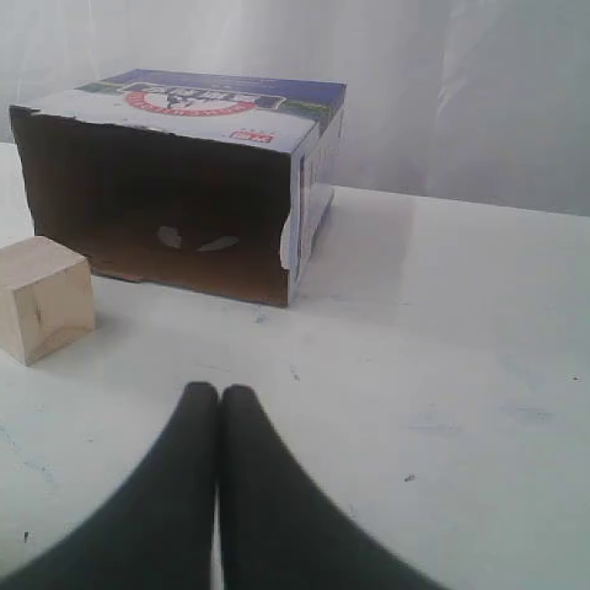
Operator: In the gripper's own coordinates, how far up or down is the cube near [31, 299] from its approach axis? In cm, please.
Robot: 8.9 down
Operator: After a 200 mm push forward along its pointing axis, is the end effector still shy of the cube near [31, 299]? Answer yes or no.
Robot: yes
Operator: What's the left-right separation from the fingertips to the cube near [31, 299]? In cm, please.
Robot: 12.3 to the left
